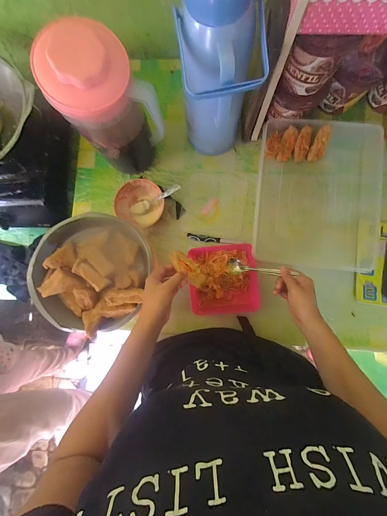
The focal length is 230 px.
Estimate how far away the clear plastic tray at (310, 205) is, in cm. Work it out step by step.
Edge pixels: (317, 120), (317, 268)
Physical size parallel to the image plane ≈ 37.2 cm
Size in pixels = 268 - 120 = 148 px
Distance from the camera = focal length × physical size / size in pixels = 230 × 37.2 / 148 = 57.8 cm
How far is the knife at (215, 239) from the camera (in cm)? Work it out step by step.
Edge pixels: (187, 233), (244, 242)
Physical size parallel to the image plane ≈ 15.6 cm
Size in pixels = √((244 - 187)² + (242 - 233)²) = 58 px
Distance from the camera = focal length × physical size / size in pixels = 230 × 15.6 / 58 = 61.9 cm
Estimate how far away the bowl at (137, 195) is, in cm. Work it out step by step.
Edge pixels: (113, 203), (164, 203)
Physical size parallel to the image plane ≈ 13.5 cm
Size in pixels = 164 - 113 = 51 px
Distance from the camera = focal length × physical size / size in pixels = 230 × 13.5 / 51 = 60.9 cm
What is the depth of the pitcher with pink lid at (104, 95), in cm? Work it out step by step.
Edge pixels: (36, 35), (155, 154)
Physical size parallel to the image plane ≈ 36.2 cm
Size in pixels = √((155 - 36)² + (154 - 35)²) = 168 px
Distance from the camera = focal length × physical size / size in pixels = 230 × 36.2 / 168 = 49.6 cm
